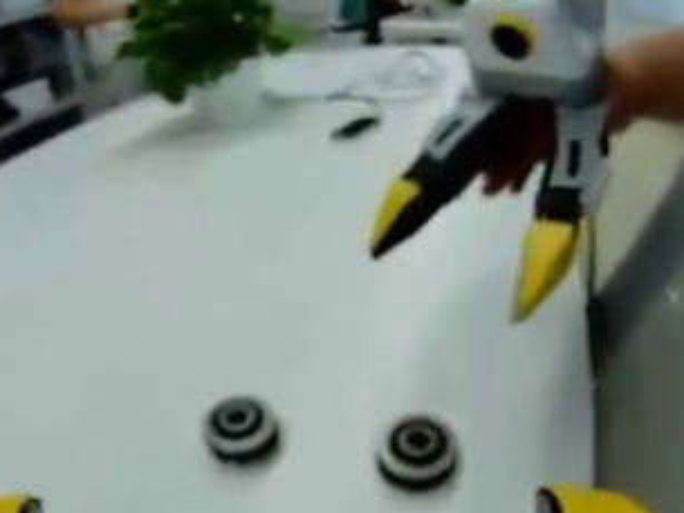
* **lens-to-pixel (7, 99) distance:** 77 inches
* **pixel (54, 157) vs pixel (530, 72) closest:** pixel (530, 72)
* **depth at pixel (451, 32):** 121 inches
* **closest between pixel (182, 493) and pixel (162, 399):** pixel (182, 493)
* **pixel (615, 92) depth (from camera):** 10 inches
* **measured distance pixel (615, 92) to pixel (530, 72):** 3 inches
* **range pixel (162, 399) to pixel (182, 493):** 3 inches
